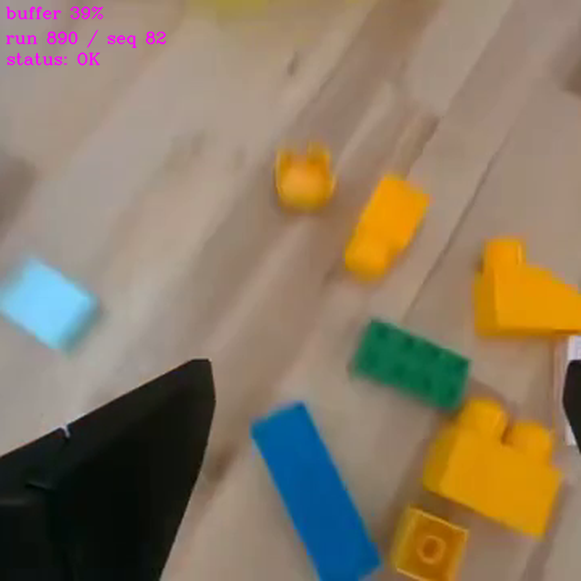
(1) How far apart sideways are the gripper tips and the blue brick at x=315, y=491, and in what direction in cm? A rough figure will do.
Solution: left: 3
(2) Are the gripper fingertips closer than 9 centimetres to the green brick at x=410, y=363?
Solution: No.
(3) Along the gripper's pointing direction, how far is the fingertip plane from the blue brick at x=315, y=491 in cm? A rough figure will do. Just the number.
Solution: 13
